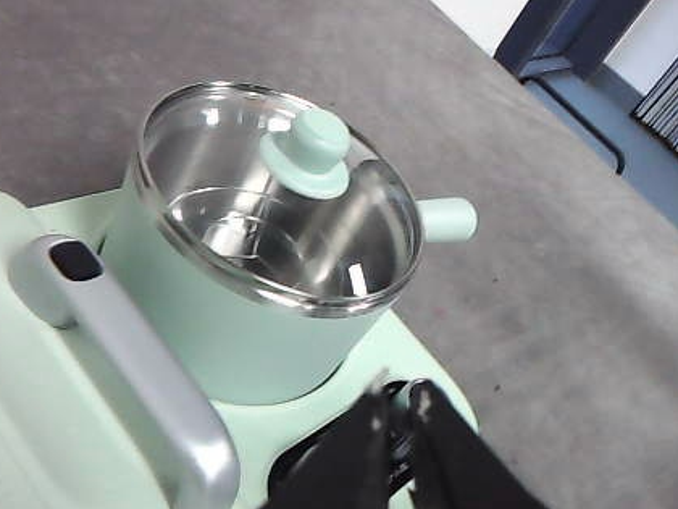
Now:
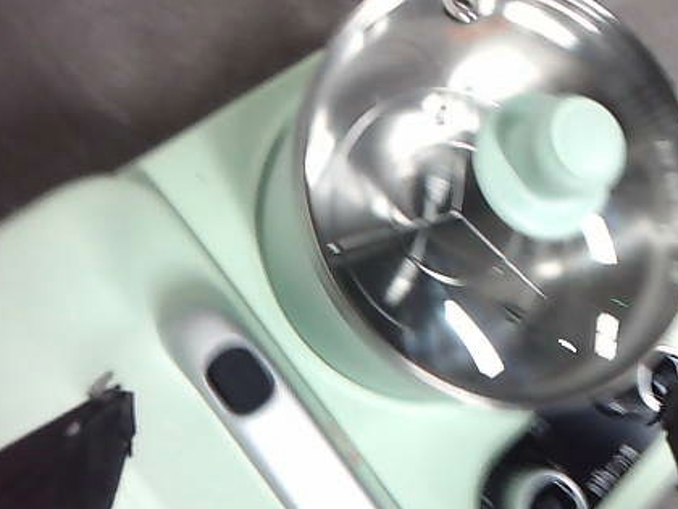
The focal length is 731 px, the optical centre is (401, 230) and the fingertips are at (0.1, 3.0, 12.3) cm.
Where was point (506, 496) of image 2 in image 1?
[289, 470]
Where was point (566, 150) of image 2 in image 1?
[314, 125]
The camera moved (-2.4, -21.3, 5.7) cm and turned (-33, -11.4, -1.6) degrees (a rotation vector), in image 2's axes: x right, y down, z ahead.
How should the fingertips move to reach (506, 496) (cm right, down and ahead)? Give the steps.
Match in image 1: (289, 470)
Lens distortion: small
Corrected for the turn = (289, 470) rotated by (33, 11.4, 1.6) degrees = (440, 34)
Shift in y = 34 - 496 = -462 px
Pixels from centre = 34 - 230 = -196 px
Depth = (focal length * move down - pixels from centre * move ahead) / shift = (731 * (-21.3) - (-196) * 5.7) / (-462) = (-15570.3 - (-1117.2)) / (-462) = -14453.1 / (-462) = 31.3 cm
Right of the camera = (x - centre x) * depth / focal length = (506 - 401) * 31.3 / 731 = 4.5 cm
Down from the camera = (y - centre y) * depth / focal length = (496 - 230) * 31.3 / 731 = 11.4 cm
From the fingertips = (right, down, depth) - fingertips = (4.5, 11.4, 31.3) - (0.1, 3.0, 12.3) = (4.4, 8.4, 19.0) cm
If I closed now, would that point be between the fingertips? no
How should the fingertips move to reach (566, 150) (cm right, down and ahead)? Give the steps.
Match in image 1: (314, 125)
Lens distortion: small
Corrected for the turn = (314, 125) rotated by (33, 11.4, 1.6) degrees = (472, -410)
Shift in y = -410 - 150 = -560 px
Pixels from centre = -410 - 230 = -640 px
Depth = (focal length * move down - pixels from centre * move ahead) / shift = (731 * (-21.3) - (-640) * 5.7) / (-560) = (-15570.3 - (-3648)) / (-560) = -11922.3 / (-560) = 21.3 cm
Right of the camera = (x - centre x) * depth / focal length = (566 - 401) * 21.3 / 731 = 4.8 cm
Down from the camera = (y - centre y) * depth / focal length = (150 - 230) * 21.3 / 731 = -2.3 cm
From the fingertips = (right, down, depth) - fingertips = (4.8, -2.3, 21.3) - (0.1, 3.0, 12.3) = (4.7, -5.3, 9.0) cm
If I closed now, would that point be between the fingertips? no
